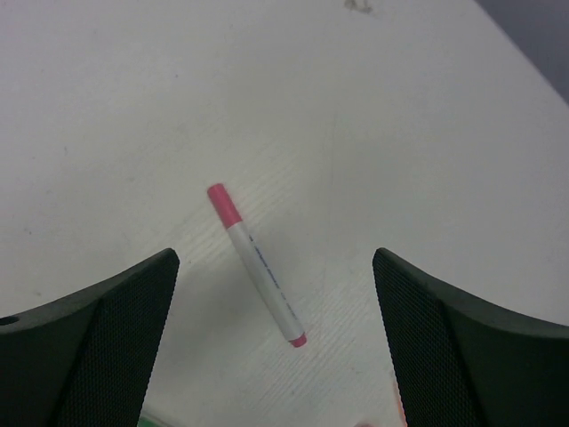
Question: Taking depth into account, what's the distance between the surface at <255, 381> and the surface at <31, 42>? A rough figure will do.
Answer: Around 11 inches, point to point.

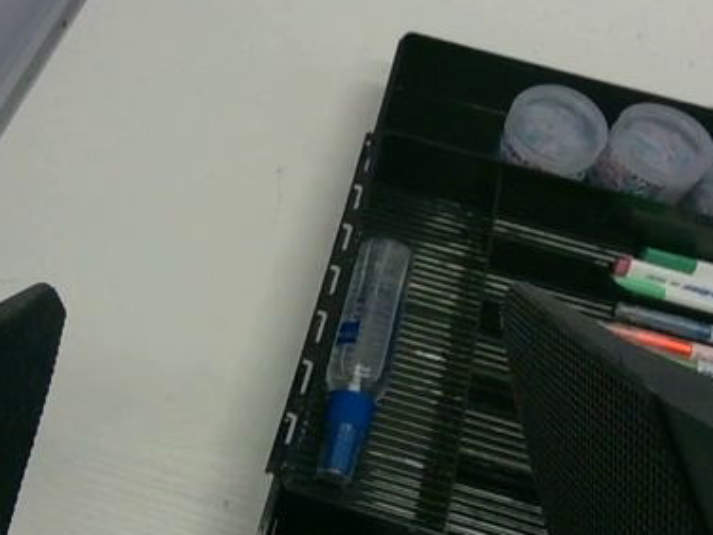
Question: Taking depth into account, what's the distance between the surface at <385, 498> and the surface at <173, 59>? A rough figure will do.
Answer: Around 13 inches, point to point.

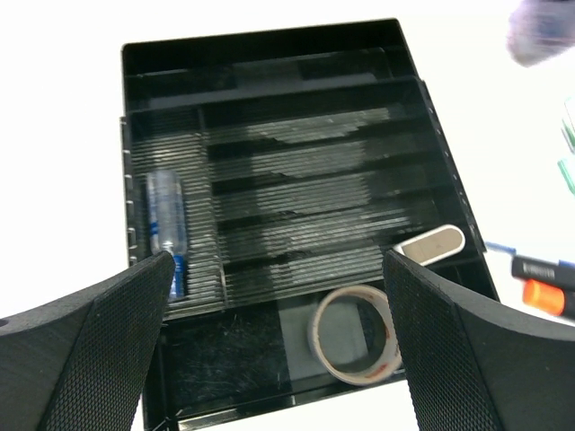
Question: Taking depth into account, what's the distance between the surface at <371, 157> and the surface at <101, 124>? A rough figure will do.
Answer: Around 12 inches, point to point.

